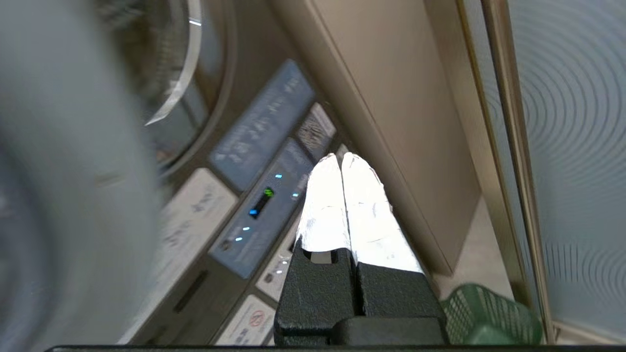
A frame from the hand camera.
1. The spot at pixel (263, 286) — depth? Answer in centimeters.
63.5
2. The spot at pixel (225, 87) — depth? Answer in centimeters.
55.5
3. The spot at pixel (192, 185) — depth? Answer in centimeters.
51.5
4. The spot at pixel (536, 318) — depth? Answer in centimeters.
99.2
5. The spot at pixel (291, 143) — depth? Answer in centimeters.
67.2
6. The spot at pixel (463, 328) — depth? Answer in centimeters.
115.8
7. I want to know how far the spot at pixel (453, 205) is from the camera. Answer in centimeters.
133.0
